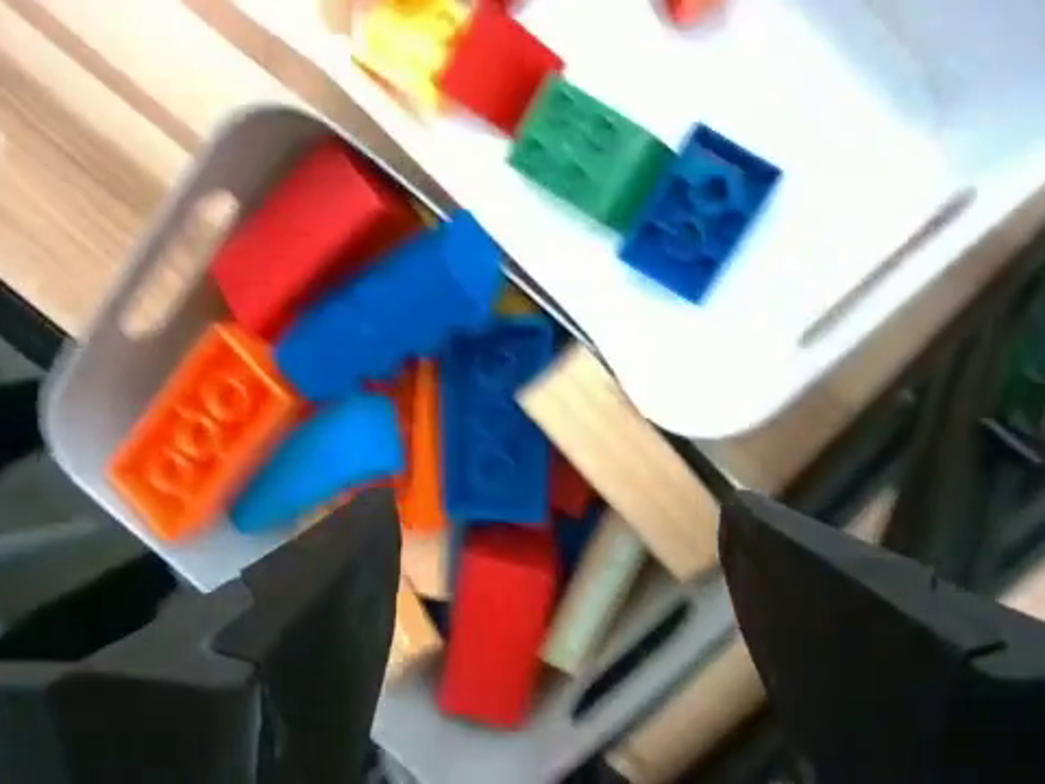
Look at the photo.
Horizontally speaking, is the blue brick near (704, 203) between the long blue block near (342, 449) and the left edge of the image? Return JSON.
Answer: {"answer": "no"}
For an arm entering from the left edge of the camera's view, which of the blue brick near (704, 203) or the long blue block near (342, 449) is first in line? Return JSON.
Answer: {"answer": "the long blue block"}
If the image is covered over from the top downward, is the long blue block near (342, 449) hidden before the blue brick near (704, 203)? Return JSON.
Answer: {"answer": "no"}
